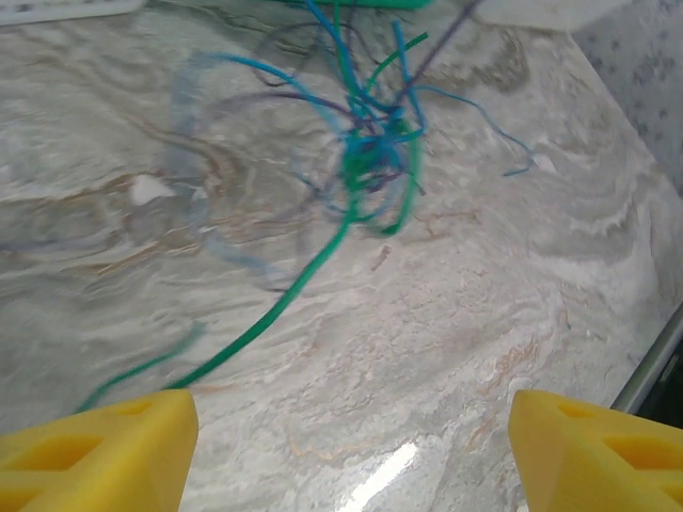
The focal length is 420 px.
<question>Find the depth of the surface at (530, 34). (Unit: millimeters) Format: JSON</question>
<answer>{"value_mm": 498}</answer>
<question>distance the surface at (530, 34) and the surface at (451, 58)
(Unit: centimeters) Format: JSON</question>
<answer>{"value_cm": 16.7}</answer>
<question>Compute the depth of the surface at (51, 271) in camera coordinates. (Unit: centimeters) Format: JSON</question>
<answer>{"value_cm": 19.6}</answer>
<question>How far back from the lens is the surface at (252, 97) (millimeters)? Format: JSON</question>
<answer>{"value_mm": 283}</answer>
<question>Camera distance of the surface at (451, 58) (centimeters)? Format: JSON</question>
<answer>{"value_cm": 40.6}</answer>
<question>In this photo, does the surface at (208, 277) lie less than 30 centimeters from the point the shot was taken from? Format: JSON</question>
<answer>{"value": true}</answer>
